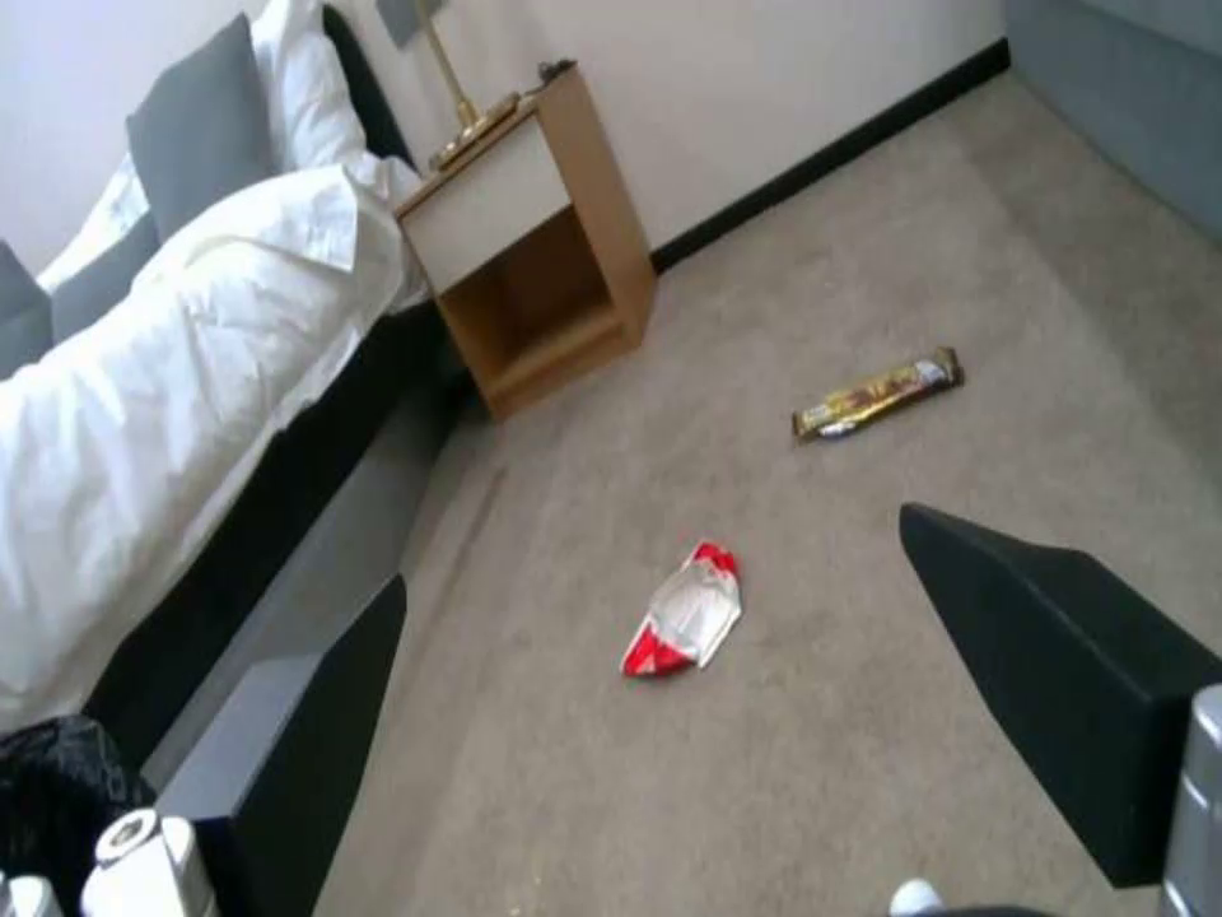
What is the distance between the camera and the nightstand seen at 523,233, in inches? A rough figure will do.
51 in.
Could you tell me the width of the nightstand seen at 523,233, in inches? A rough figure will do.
19 in.
